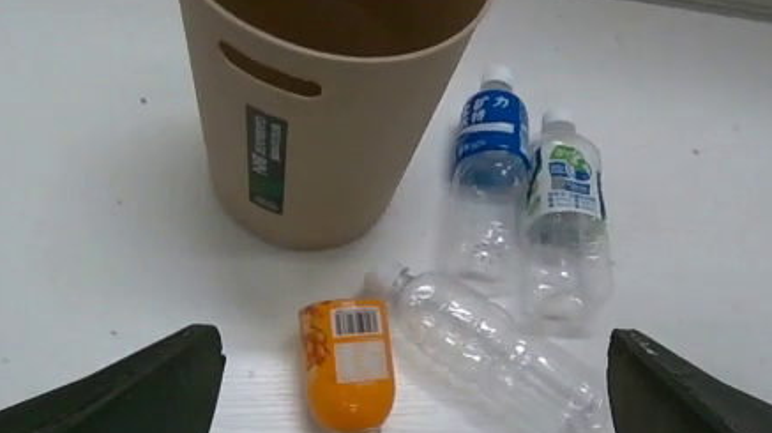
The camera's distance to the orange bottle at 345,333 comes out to 47 cm.
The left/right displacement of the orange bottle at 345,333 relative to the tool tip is 6 cm to the left.
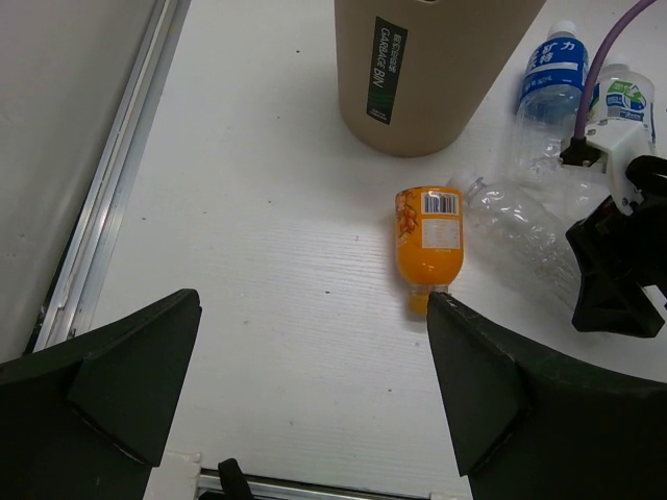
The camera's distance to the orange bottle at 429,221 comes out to 37 cm.
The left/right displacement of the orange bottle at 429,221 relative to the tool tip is 10 cm to the right.
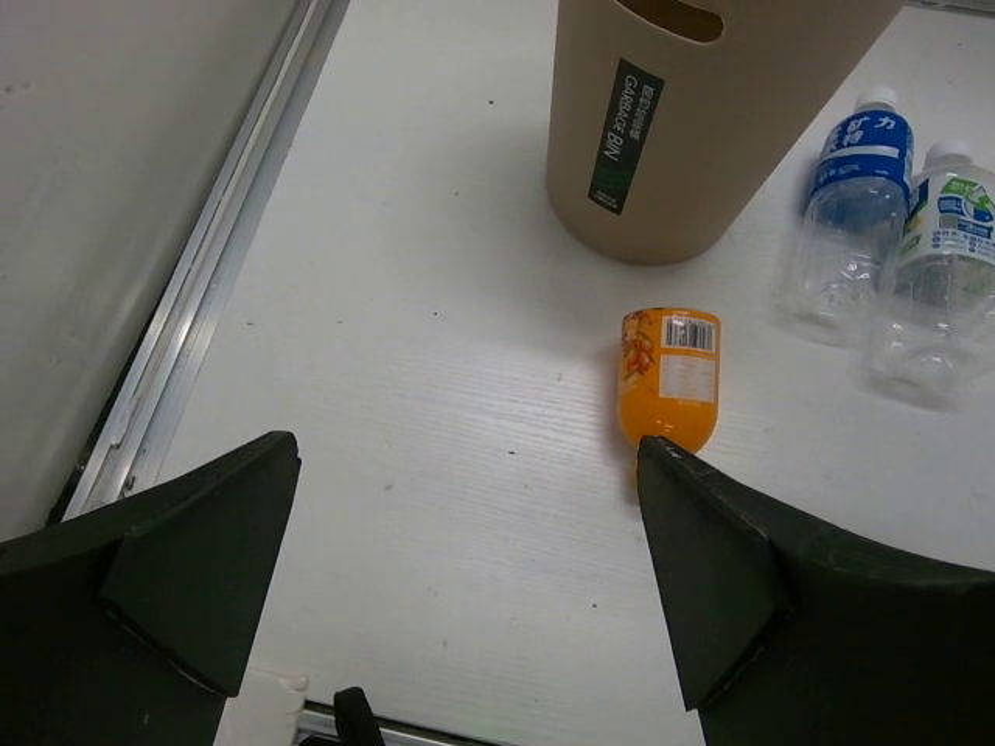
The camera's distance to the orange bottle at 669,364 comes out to 37 cm.
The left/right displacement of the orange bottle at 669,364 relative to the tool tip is 12 cm to the right.
